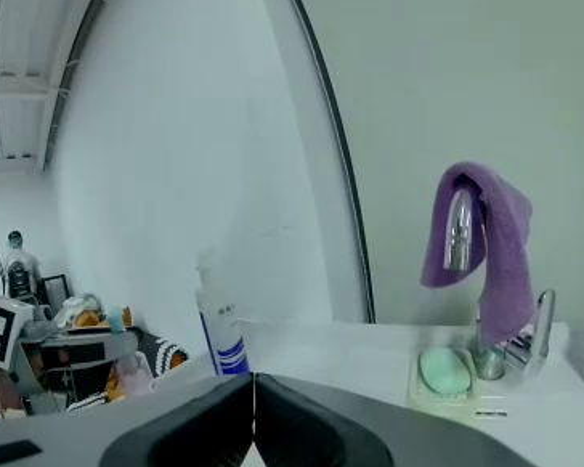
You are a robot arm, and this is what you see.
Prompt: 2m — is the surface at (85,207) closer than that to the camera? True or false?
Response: True.

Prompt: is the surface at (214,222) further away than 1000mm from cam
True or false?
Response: False.

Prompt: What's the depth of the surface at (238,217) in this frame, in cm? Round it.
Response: 55cm.

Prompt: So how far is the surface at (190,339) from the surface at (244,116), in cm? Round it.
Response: 72cm.

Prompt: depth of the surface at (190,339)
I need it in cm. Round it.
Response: 75cm.

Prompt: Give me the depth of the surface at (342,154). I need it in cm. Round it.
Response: 58cm.

